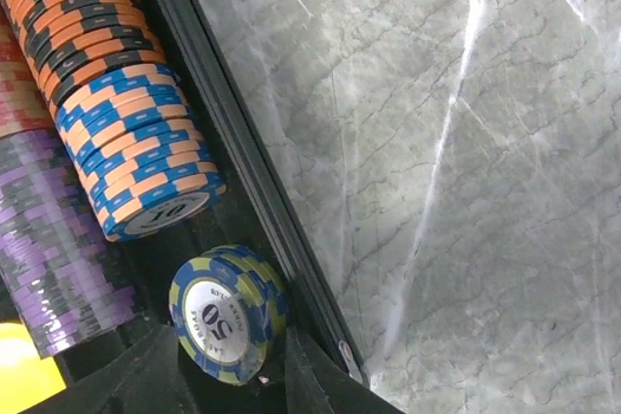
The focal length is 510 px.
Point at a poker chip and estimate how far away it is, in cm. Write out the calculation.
Pixel: (229, 310)
Edge pixels: (182, 264), (271, 353)
Size in pixels = √((271 - 182)² + (353 - 264)²) = 126 px
Real size ≈ 3.8 cm
Distance from the camera = focal length × real size / size in pixels = 510 × 3.8 / 126 = 15.4 cm
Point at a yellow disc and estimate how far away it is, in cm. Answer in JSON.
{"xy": [11, 381], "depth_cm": 19.9}
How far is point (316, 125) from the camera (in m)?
0.17
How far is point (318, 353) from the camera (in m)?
0.12
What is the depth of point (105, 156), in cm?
14.0
